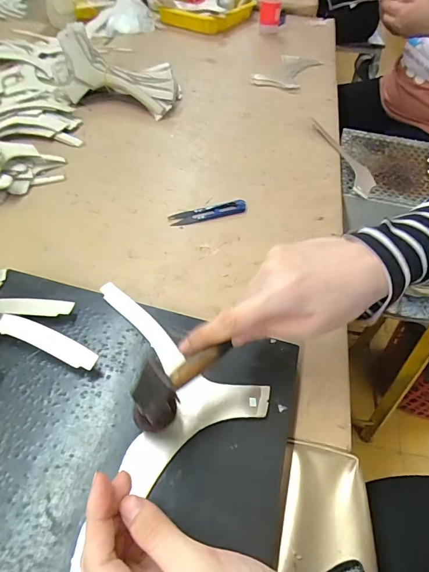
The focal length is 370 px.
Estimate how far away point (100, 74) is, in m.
0.610
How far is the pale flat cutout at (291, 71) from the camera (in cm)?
83.0
